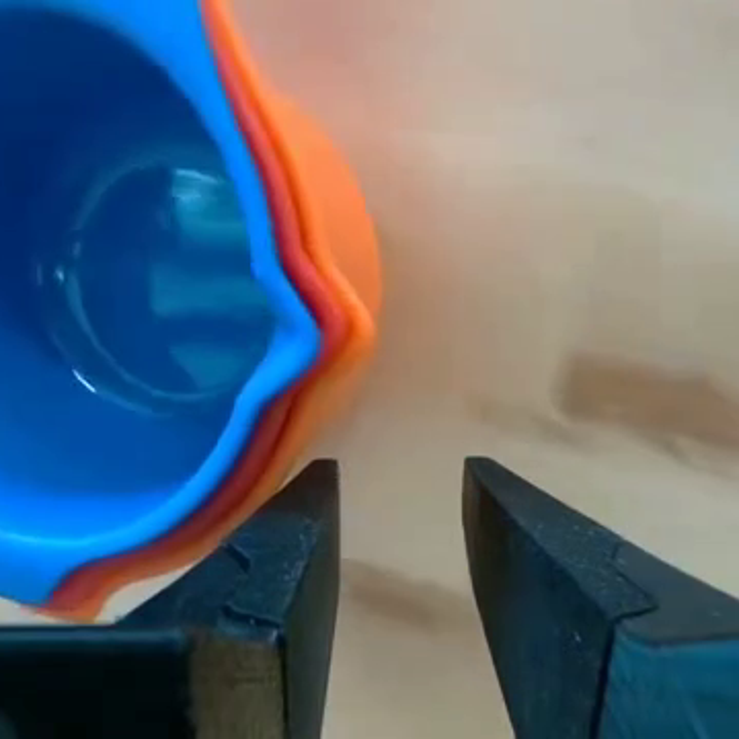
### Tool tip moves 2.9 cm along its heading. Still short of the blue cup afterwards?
yes

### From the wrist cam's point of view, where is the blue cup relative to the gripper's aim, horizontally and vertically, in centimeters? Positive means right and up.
-7.5, 1.2

